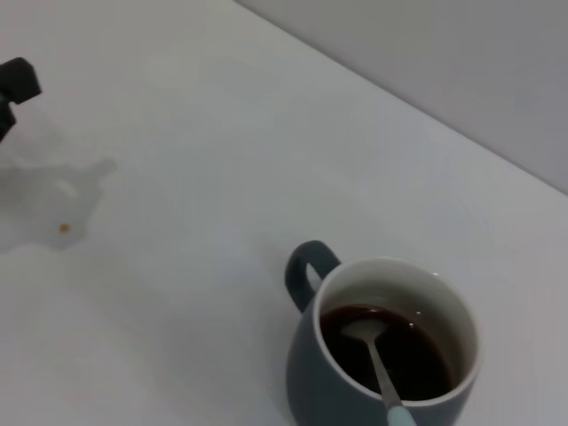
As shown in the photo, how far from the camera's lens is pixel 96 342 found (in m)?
0.32

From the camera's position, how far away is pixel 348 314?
0.28 metres

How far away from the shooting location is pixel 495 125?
451 millimetres

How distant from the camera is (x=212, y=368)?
315 millimetres

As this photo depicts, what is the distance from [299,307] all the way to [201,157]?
0.516 ft

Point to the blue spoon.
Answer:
(376, 361)

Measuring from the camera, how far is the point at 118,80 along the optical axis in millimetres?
481

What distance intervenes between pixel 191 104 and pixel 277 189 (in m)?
0.12

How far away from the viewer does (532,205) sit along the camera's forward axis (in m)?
0.43

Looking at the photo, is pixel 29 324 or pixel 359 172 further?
pixel 359 172

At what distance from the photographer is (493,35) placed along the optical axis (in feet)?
1.33

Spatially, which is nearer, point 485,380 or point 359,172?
point 485,380

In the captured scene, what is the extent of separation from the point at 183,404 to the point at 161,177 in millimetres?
177

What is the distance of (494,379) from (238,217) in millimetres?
199

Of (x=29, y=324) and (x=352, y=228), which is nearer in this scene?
(x=29, y=324)

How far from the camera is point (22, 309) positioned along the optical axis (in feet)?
1.07

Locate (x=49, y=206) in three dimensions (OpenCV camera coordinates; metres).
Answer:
(-0.169, -0.006, 0.380)

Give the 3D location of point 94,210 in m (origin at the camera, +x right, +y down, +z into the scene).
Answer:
(-0.138, -0.002, 0.382)
